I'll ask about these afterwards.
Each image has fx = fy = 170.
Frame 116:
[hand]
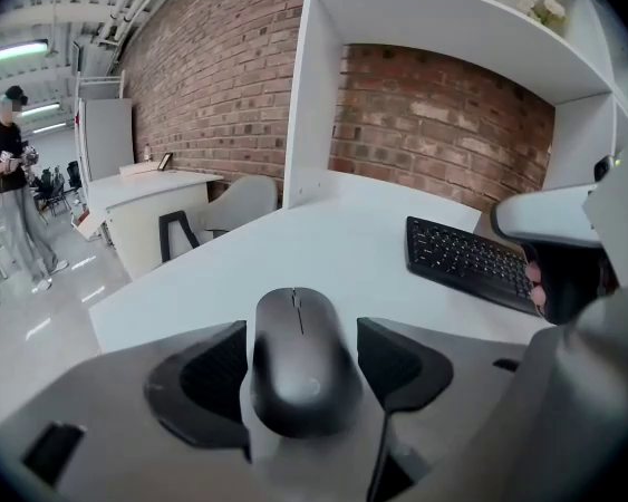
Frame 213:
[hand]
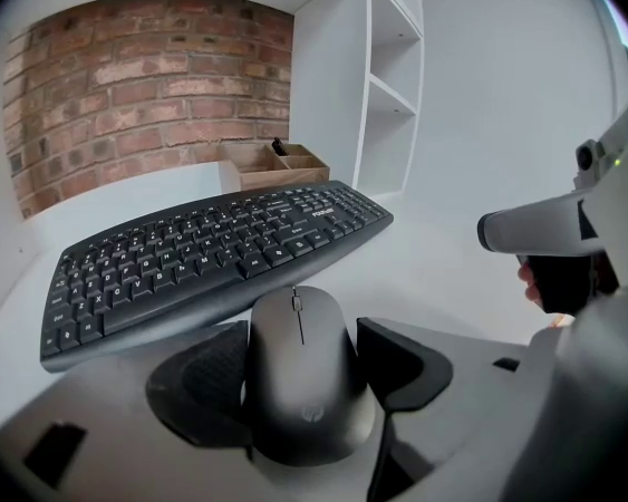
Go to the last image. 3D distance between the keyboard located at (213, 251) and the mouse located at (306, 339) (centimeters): 10.8
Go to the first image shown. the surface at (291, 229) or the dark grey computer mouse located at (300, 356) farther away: surface at (291, 229)
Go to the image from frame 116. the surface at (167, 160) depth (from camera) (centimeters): 87.3
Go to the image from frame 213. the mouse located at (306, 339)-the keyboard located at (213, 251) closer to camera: mouse
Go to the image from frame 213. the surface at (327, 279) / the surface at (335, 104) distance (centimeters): 32.8
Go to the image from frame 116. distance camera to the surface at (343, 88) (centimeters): 42.0
